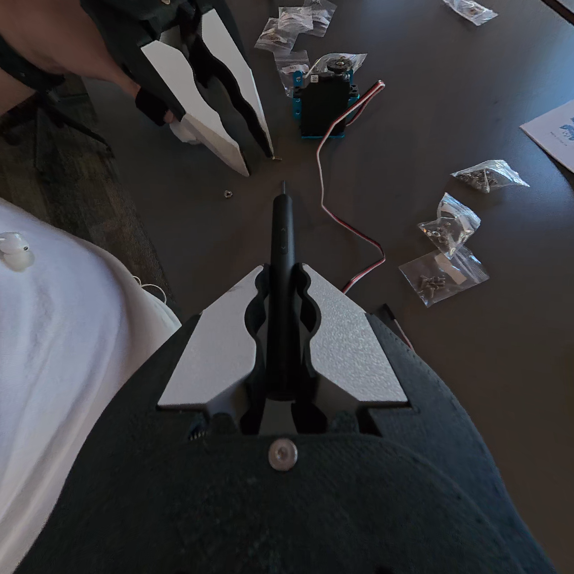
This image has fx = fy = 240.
- front-most of the spot at pixel (179, 191), the black screwdriver at (279, 279): The black screwdriver at (279, 279).
- which farther the printed sheet at (556, 136) vs the spot at pixel (126, 237): The spot at pixel (126, 237).
- point-to-point distance the spot at pixel (71, 82)–the white garment at (62, 341): 2.334m.
- Euclidean the spot at pixel (23, 150)–the printed sheet at (556, 136): 2.286m.
